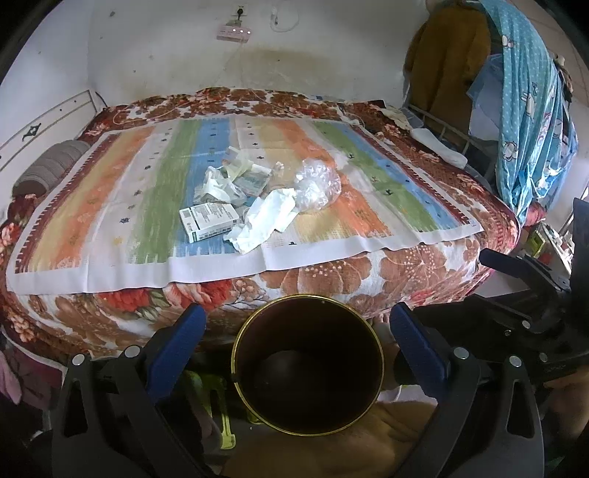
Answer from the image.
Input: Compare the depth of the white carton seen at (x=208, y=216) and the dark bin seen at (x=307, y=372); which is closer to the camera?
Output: The white carton
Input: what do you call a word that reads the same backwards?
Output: A palindrome
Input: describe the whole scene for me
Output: A bed with a brown and red floral cover has a striped, multicoloured cloth spread over it, with some crumpled wrappers and a small white box on top. A dark round container sits in front of the bed between the gripper's jaws. Clothes and a blue patterned cloth hang on the right, against a pale, marked wall.
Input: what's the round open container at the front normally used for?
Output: It looks like a bin, which is normally used for holding rubbish.
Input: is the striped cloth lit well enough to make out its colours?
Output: Yes, it's clearly lit
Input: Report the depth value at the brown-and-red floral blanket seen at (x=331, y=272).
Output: 38.9 cm
